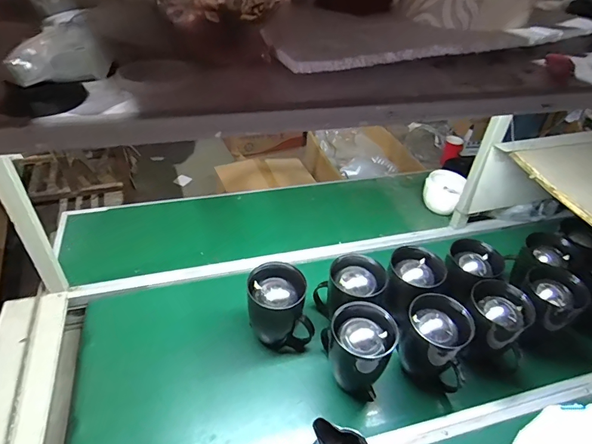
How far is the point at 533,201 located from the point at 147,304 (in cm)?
123.0

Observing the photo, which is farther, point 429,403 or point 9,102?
point 429,403

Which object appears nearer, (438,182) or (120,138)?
(120,138)

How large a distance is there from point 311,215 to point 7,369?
0.93m

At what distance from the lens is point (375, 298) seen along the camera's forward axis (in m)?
0.85

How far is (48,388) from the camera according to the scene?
33.39 inches

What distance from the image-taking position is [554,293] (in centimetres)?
93.2

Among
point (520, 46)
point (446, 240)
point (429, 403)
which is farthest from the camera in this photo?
point (446, 240)

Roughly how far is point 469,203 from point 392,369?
0.61 metres

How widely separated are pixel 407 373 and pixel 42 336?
84.7 cm

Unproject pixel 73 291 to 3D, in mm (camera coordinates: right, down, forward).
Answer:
(-574, 180, 1030)

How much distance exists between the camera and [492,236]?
1394 mm

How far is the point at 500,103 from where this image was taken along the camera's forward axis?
372mm

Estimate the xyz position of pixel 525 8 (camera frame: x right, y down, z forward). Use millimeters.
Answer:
(273, -255, 475)

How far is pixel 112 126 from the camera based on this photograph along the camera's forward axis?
0.29 m

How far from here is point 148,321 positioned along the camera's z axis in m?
0.92

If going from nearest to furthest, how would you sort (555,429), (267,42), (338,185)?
(267,42) < (555,429) < (338,185)

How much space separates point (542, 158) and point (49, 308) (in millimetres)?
1334

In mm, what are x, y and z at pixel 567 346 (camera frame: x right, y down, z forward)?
(685, 314, 1007)

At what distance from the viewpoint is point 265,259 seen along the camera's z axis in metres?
1.17

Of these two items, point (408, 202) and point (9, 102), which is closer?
point (9, 102)

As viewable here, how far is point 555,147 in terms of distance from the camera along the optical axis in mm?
1133

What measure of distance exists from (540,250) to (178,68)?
1.03 metres
